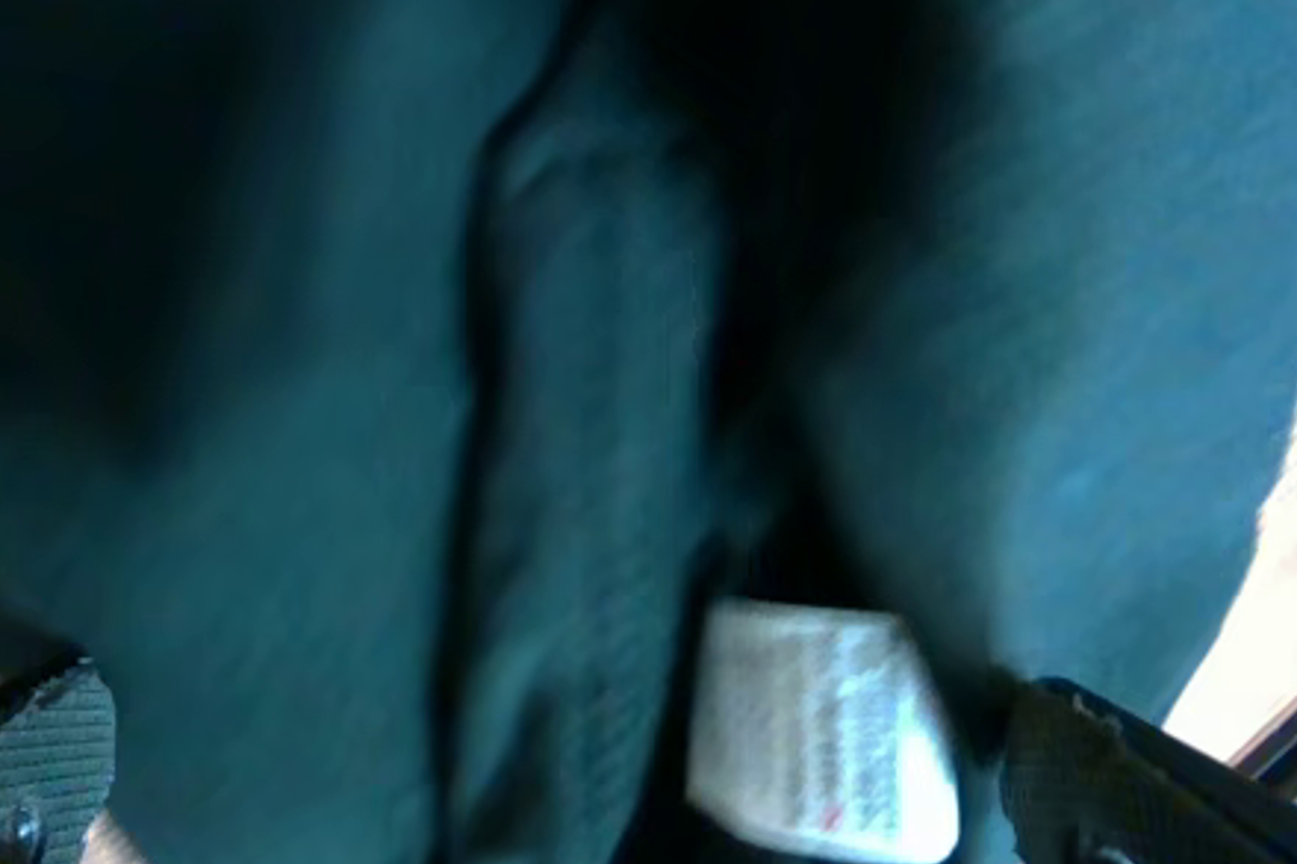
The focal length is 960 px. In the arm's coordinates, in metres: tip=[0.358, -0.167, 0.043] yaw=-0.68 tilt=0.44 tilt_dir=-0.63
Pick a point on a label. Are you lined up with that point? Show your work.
Label: at (826, 782)
Spot straight below the gripper: (462, 564)
Error right in the image ≈ 0.030 m
Error up in the image ≈ -0.017 m
Image right, in the arm's axes = (cos(yaw), sin(yaw)) = (cos(-0.68), sin(-0.68)) = (0.778, -0.629)
Image up, in the arm's axes = (-sin(yaw), cos(yaw)) = (0.629, 0.778)
Move = error right × image right + error up × image up = 0.030 × (0.778, -0.629) + (-0.017) × (0.629, 0.778) = (0.013, -0.032) m
New position = tip + move = (0.358, -0.167) + (0.013, -0.032) = (0.371, -0.199) m
Distance to move = √(0.013² + (-0.032)²) = 0.035 m
Lined up (within 0.02 m)? 0.035 ≥ 0.02, so no
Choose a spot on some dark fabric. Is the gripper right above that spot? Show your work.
Dark fabric: at (178, 243)
Spot straight below the gripper: (462, 564)
Error right in the image ≈ -0.026 m
Error up in the image ≈ 0.041 m
Image right, in the arm's axes = (cos(yaw), sin(yaw)) = (cos(-0.68), sin(-0.68)) = (0.778, -0.629)
Image up, in the arm's axes = (-sin(yaw), cos(yaw)) = (0.629, 0.778)
Move = error right × image right + error up × image up = -0.026 × (0.778, -0.629) + 0.041 × (0.629, 0.778) = (0.006, 0.048) m
New position = tip + move = (0.358, -0.167) + (0.006, 0.048) = (0.364, -0.119) m
Distance to move = √(0.006² + 0.048²) = 0.048 m
Lined up (within 0.02 m)? 0.048 ≥ 0.02, so no
